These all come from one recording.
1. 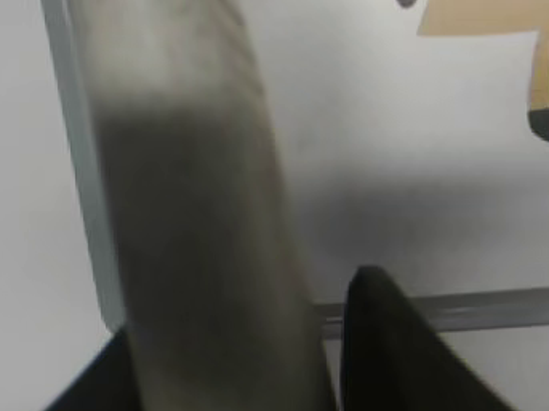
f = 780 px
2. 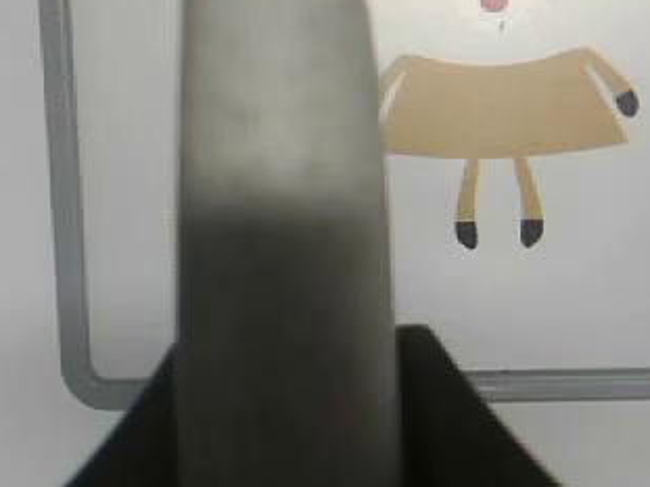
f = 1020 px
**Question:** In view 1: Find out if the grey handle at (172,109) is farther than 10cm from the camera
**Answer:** No

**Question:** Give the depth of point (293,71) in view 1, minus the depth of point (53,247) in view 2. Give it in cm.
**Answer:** -9.6cm

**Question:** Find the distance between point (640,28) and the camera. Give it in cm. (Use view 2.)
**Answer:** 24.8cm

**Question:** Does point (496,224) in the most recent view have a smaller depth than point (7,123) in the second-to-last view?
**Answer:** No

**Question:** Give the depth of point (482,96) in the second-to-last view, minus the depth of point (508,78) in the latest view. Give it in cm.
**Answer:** -8.9cm

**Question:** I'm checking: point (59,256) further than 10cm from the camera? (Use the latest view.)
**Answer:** Yes

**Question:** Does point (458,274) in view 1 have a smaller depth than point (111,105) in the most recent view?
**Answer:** Yes

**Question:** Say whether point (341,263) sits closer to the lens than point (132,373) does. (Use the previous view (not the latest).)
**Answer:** No

